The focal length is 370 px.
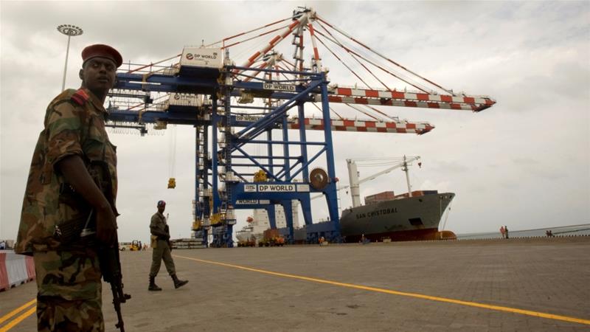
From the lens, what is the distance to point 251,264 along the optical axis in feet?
38.1

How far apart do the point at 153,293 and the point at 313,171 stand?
90.4 feet

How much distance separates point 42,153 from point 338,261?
9.72m

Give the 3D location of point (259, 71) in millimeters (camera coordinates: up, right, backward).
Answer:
(8477, -3200, -32906)

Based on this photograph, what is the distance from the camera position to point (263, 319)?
3889 mm

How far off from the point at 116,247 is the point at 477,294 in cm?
430

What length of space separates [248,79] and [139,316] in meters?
34.2

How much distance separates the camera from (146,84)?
32.3 meters

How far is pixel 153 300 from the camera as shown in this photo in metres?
5.55

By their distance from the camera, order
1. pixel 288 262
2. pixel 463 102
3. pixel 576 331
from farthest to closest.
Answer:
1. pixel 463 102
2. pixel 288 262
3. pixel 576 331

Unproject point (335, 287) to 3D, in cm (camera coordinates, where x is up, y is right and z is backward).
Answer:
(-192, 63, -581)

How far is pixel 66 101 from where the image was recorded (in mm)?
1996

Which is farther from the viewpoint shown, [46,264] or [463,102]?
[463,102]

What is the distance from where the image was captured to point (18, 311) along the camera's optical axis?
5168 mm

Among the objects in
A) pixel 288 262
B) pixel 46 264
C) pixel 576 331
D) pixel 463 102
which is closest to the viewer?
pixel 46 264

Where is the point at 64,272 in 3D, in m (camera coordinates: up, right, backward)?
(-0.53, -1.14, -1.82)

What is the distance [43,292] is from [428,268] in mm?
7323

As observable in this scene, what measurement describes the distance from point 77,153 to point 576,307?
448 centimetres

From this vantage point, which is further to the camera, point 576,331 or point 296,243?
point 296,243

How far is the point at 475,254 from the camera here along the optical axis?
10.7 m

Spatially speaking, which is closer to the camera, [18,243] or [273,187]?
[18,243]

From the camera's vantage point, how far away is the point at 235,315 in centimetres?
415

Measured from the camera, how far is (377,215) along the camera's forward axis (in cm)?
2986
